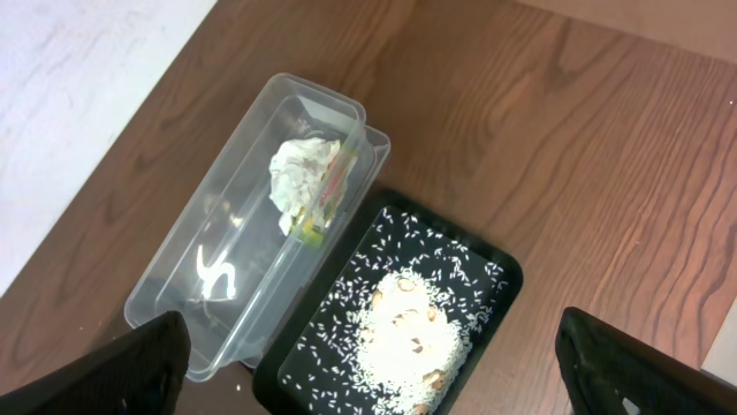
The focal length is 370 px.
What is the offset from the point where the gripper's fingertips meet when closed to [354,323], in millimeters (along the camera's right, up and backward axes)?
(-12, -99, -332)

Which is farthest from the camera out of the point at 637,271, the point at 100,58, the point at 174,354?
the point at 100,58

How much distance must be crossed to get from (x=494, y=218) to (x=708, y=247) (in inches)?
7.87

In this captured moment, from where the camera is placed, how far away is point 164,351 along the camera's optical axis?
8.6 centimetres

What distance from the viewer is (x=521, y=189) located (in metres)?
0.423

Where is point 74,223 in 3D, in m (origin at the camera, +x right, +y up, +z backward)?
(-0.462, -0.028, -0.587)

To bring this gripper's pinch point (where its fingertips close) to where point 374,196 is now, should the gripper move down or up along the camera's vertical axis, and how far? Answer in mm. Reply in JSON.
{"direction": "up", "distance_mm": 46}

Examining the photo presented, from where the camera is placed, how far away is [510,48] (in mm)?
475

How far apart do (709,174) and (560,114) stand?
155mm

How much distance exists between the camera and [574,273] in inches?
15.13

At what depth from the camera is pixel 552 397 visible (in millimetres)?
359

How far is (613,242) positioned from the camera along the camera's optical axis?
383 millimetres

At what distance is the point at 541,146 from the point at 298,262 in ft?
1.022

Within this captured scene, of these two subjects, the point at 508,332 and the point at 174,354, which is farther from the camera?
the point at 508,332

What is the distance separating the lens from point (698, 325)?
1.134 feet

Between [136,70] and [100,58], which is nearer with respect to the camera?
[100,58]

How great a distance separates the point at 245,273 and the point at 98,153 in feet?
1.165

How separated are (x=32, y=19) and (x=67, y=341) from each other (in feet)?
1.416

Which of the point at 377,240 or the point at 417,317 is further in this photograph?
the point at 377,240

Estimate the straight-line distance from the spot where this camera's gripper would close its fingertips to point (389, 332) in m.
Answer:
0.337

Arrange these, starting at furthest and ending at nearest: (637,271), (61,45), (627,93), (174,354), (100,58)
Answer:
(100,58)
(61,45)
(627,93)
(637,271)
(174,354)

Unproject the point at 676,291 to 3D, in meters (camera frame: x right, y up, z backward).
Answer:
(0.301, -0.082, -0.357)

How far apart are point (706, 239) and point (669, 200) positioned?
0.048 meters

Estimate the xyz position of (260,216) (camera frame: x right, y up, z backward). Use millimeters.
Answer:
(-137, -14, -490)

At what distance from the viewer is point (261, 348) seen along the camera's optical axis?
17.24 inches

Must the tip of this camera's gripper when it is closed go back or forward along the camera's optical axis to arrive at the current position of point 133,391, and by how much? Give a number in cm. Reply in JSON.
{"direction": "back", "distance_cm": 1.7}

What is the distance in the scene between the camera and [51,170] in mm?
559
